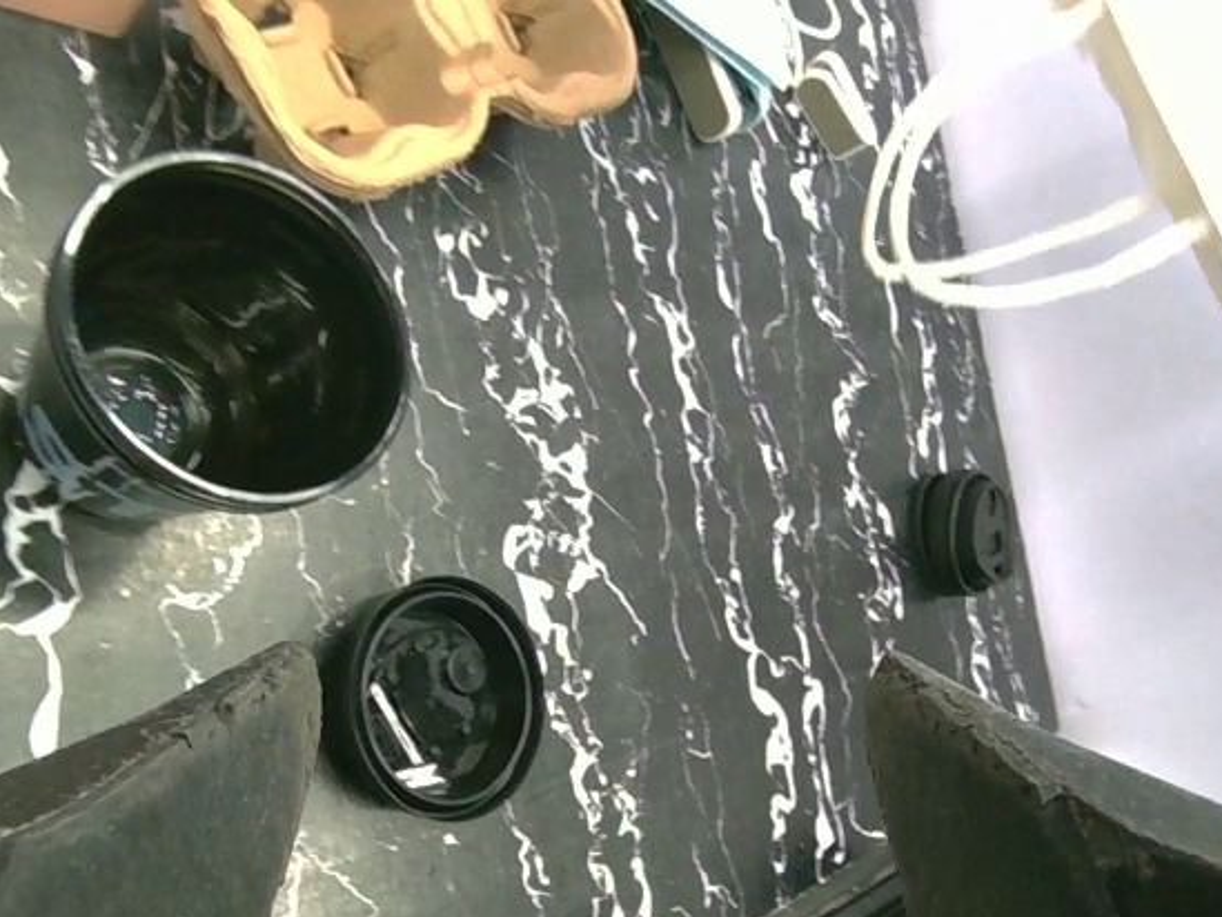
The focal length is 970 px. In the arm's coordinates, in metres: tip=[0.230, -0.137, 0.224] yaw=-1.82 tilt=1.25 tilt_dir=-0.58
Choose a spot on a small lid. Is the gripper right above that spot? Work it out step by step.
Small lid: pixel (435, 688)
Spot straight below the gripper: (118, 712)
Offset right in the picture ~ 0.113 m
Offset up in the picture ~ 0.014 m
Picture right, in the arm's axes = (cos(yaw), sin(yaw)) = (cos(-1.82), sin(-1.82)) = (-0.247, -0.969)
Picture up, in the arm's axes = (-sin(yaw), cos(yaw)) = (0.969, -0.247)
Move = offset right * picture right + offset up * picture up = 0.113 * (-0.247, -0.969) + 0.014 * (0.969, -0.247) = (-0.014, -0.113) m
Target = tip + move = (0.230, -0.137) + (-0.014, -0.113) = (0.216, -0.250) m
Distance to move = sqrt((-0.014)**2 + (-0.113)**2) = 0.114 m
Lined up (within 0.02 m)? 0.114 >= 0.02, so no
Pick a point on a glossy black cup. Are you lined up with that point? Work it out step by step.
Glossy black cup: pixel (210, 399)
Spot straight below the gripper: (118, 712)
Offset right in the picture ~ 0.010 m
Offset up in the picture ~ 0.099 m
Picture right, in the arm's axes = (cos(yaw), sin(yaw)) = (cos(-1.82), sin(-1.82)) = (-0.247, -0.969)
Picture up, in the arm's axes = (-sin(yaw), cos(yaw)) = (0.969, -0.247)
Move = offset right * picture right + offset up * picture up = 0.010 * (-0.247, -0.969) + 0.099 * (0.969, -0.247) = (0.093, -0.034) m
Target = tip + move = (0.230, -0.137) + (0.093, -0.034) = (0.323, -0.171) m
Distance to move = sqrt(0.093**2 + (-0.034)**2) = 0.099 m
Lined up (within 0.02 m)? 0.099 >= 0.02, so no
